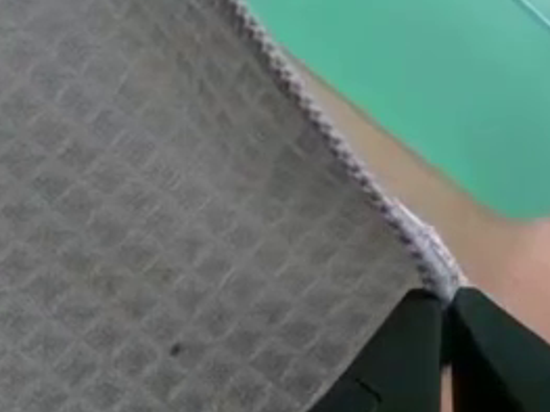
Query: At what distance from the camera does point (x=291, y=279) appear?
Result: 14.5 centimetres
Query: If I'm looking through this camera, how far away is point (x=40, y=392)?
Result: 13.0 centimetres
Query: Please report the distance between the lens and point (x=122, y=210).
Result: 14.2 centimetres
Query: How far does point (x=268, y=24) lie from the point of view of this shot?
Result: 16.2 centimetres
Query: Please compute the straight-line distance between point (x=122, y=210) and point (x=118, y=162).
Result: 1.0 centimetres
Query: Can you tell how far point (x=396, y=105) is from the camera?
Result: 16.0 centimetres
